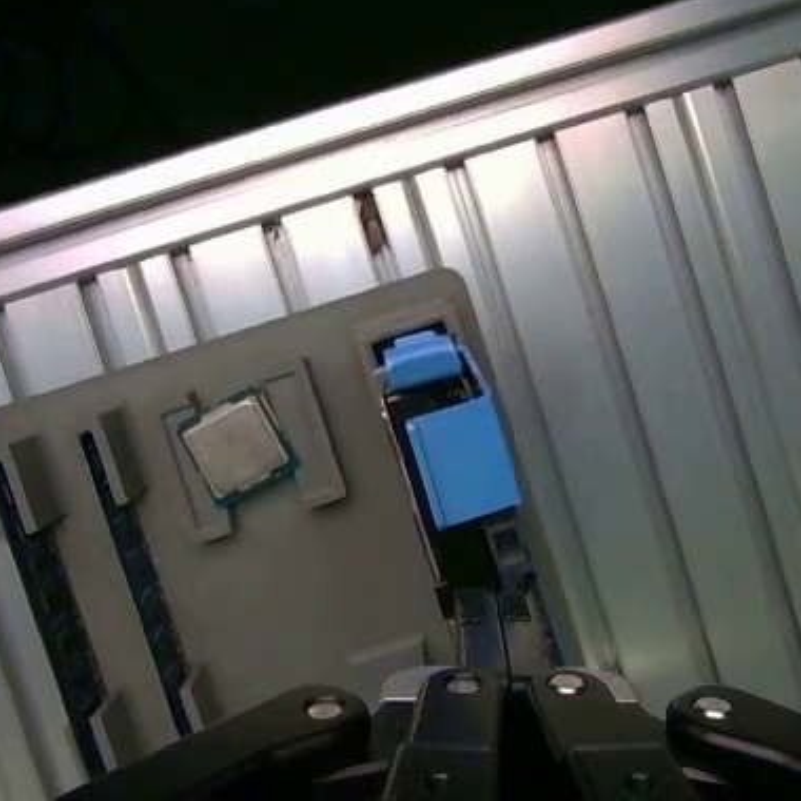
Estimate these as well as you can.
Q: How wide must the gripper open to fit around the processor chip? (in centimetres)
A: 3.5 cm or so.
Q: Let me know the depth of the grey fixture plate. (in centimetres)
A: That's 34.0 cm.
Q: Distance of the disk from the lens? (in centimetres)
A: It's about 19.0 cm away.
